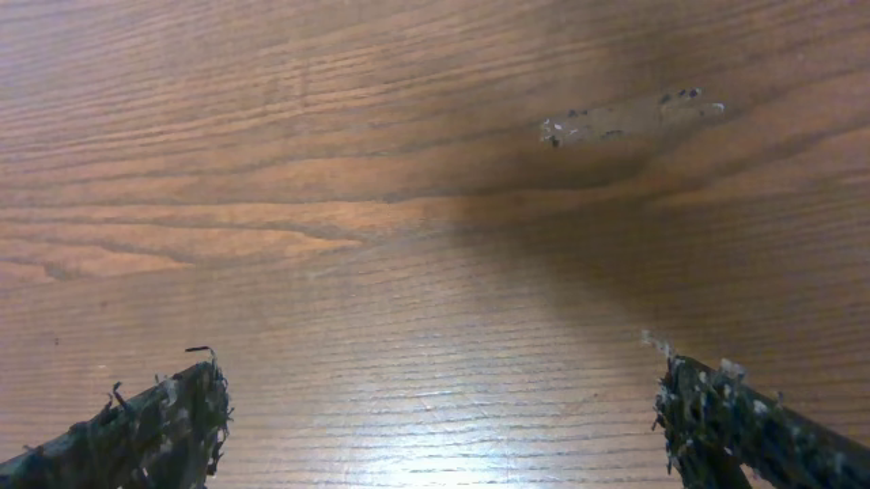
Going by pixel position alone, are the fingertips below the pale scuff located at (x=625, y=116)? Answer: yes
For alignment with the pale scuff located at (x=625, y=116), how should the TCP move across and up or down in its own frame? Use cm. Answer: 9.2 centimeters to the right; 3.9 centimeters up
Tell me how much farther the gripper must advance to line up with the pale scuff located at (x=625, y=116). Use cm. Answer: 14.4 centimeters
